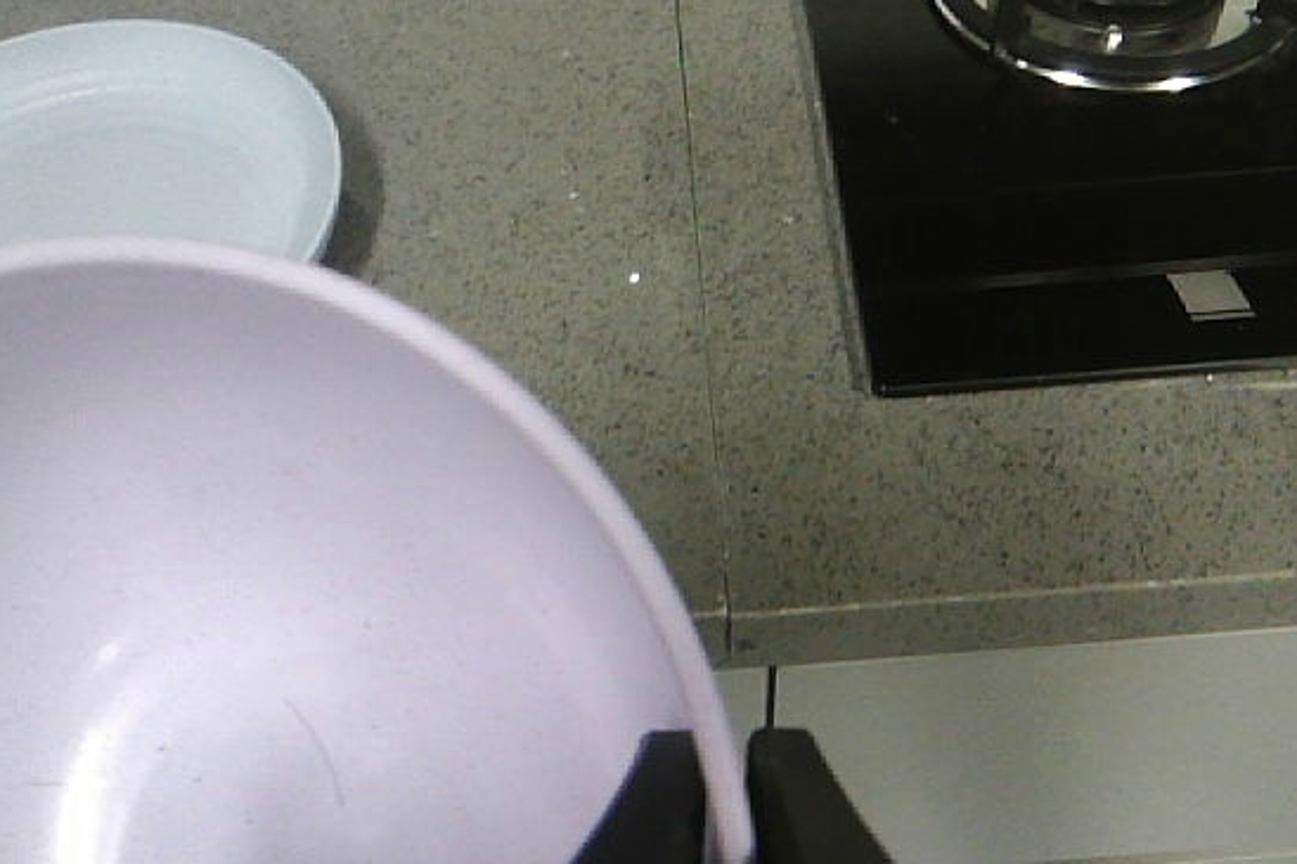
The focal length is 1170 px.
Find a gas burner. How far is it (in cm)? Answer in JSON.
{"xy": [1118, 41], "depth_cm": 51.9}
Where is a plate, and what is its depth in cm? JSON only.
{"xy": [155, 129], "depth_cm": 49.8}
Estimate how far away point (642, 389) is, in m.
0.424
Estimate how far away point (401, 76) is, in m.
0.535
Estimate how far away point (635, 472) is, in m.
0.405
